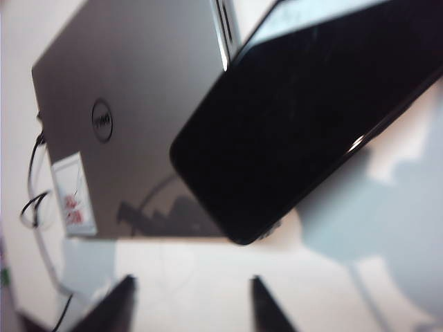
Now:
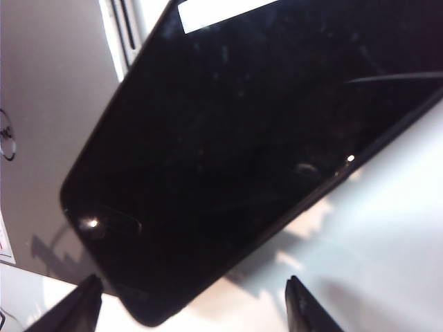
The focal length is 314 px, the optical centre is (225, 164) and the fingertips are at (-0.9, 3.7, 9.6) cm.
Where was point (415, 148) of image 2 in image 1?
out of view
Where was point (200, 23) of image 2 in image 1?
[298, 21]
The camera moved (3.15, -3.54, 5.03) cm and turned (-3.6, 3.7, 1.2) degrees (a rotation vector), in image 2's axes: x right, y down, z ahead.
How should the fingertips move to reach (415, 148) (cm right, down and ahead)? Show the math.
In image 1: out of view, so can't triangulate
Depth ≈ 9.0 cm
Right of the camera = (x − centre x) × depth ÷ focal length = (415 − 225) × 9.0 ÷ 314 = 5.4 cm
Down from the camera = (y − centre y) × depth ÷ focal length = (148 − 164) × 9.0 ÷ 314 = -0.5 cm
Offset = (right, down, depth) − fingertips = (5.4, -0.5, 9.0) − (-0.9, 3.7, 9.6) = (6.3, -4.2, -0.6) cm
Between the fingers? no
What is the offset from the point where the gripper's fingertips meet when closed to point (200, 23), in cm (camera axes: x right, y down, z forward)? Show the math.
In image 1: (298, 21)
Lens distortion: small
Corrected for the turn = (298, 21) rotated by (3.6, -3.7, -1.2) degrees = (276, -3)
Shift in x = 276 − 200 = 76 px
Pixels from centre = 276 − 225 = 51 px
Depth = (focal length × move right − pixels from centre × move ahead) ÷ shift = (314 × 3.15 − 51 × 5.03) ÷ 76 = (989.1 − 256.53) ÷ 76 = 732.57 ÷ 76 = 9.6 cm
Right of the camera = (x − centre x) × depth ÷ focal length = (200 − 225) × 9.6 ÷ 314 = -0.8 cm
Down from the camera = (y − centre y) × depth ÷ focal length = (23 − 164) × 9.6 ÷ 314 = -4.3 cm
Offset = (right, down, depth) − fingertips = (-0.8, -4.3, 9.6) − (-0.9, 3.7, 9.6) = (0.1, -8.0, 0.0) cm
Between the fingers? no
